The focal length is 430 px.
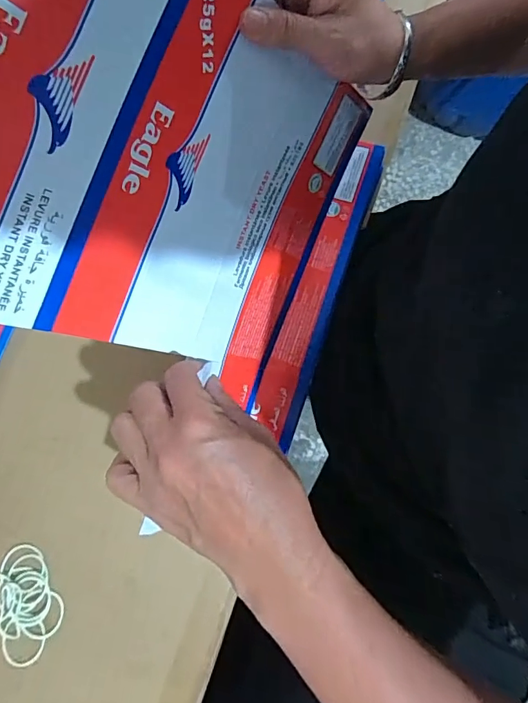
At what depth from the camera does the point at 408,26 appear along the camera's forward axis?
0.855ft

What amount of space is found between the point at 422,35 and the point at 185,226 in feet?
0.67

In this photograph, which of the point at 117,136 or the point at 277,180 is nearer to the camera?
the point at 117,136

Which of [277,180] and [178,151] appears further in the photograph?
[277,180]

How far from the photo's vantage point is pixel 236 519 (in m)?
0.24

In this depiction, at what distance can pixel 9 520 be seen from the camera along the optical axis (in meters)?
0.38

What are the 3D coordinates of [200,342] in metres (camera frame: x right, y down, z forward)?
(-0.047, -0.011, 0.312)

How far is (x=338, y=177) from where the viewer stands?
1.129 feet

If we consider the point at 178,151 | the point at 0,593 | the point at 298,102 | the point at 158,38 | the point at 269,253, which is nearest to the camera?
the point at 158,38

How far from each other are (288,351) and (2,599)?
0.31 metres

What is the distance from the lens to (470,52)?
0.943ft

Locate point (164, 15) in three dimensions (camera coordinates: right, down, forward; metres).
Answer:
(-0.050, -0.174, 0.184)

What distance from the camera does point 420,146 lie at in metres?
1.28

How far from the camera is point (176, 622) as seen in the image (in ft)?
1.32

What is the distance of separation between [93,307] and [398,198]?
121.0 centimetres

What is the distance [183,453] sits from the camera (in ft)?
0.79

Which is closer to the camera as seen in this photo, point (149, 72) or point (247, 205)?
point (149, 72)

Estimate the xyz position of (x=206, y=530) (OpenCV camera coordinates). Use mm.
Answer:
(-33, 86, 249)

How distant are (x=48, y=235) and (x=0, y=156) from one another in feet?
0.15

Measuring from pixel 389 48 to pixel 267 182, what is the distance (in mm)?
112

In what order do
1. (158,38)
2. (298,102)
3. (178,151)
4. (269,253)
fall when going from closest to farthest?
(158,38), (178,151), (298,102), (269,253)

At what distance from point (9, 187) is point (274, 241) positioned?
202 mm

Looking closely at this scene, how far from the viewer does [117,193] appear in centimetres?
21.8
